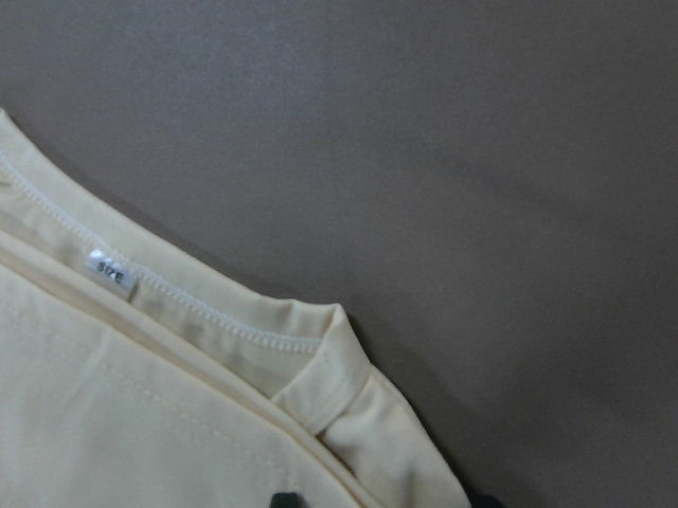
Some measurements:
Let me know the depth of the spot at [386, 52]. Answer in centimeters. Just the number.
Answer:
15.9
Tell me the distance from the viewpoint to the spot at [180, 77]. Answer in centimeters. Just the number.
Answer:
17.3
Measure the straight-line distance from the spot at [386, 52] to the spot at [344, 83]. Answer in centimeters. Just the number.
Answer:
1.6
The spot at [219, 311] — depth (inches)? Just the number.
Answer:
6.5
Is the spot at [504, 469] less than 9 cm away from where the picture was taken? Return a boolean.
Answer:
false
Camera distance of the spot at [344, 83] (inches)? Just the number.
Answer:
6.3
